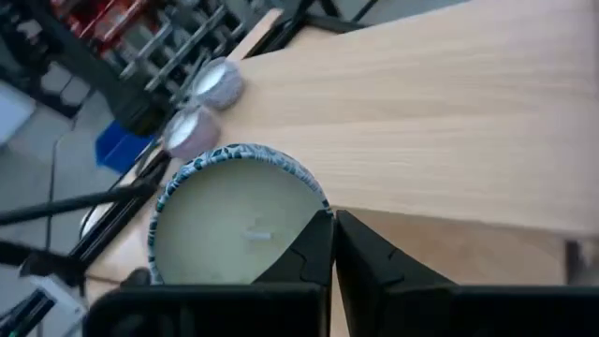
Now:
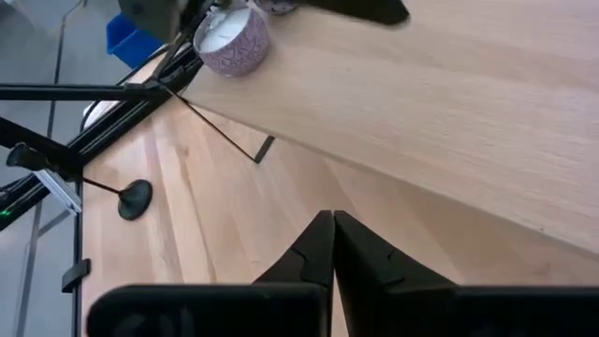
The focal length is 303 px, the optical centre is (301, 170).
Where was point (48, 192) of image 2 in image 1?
[52, 304]
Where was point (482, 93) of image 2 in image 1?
[355, 133]
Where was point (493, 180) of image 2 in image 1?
[368, 187]
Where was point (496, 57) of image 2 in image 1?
[360, 108]
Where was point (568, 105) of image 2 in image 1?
[402, 129]
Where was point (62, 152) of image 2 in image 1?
[65, 259]
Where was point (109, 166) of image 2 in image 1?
[109, 264]
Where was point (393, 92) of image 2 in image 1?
[303, 145]
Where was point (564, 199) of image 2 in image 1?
[407, 188]
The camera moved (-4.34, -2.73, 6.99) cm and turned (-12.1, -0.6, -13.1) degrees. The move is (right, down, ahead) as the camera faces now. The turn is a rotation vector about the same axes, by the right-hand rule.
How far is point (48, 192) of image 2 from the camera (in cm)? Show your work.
In image 1: (52, 304)
Lens distortion: small
Corrected for the turn = (52, 304) rotated by (12.1, 0.6, 13.1) degrees = (53, 178)
Disparity in y = 178 - 192 = -14 px
Pixels from centre = 178 - 170 = 8 px
Depth = (focal length × move down - pixels from centre × move ahead) / disparity = (303 × (-2.73) - 8 × 6.99) / (-14) = (-827.19 - 55.92) / (-14) = -883.11 / (-14) = 63.1 cm
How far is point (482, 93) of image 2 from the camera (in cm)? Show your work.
In image 1: (355, 133)
Lens distortion: small
Corrected for the turn = (355, 133) rotated by (12.1, 0.6, 13.1) degrees = (376, 80)
Disparity in x = 376 - 482 = -106 px
Pixels from centre = 376 - 301 = 75 px
Depth = (focal length × move right - pixels from centre × move ahead) / disparity = (303 × (-4.34) - 75 × 6.99) / (-106) = (-1315.02 - 524.25) / (-106) = -1839.27 / (-106) = 17.4 cm
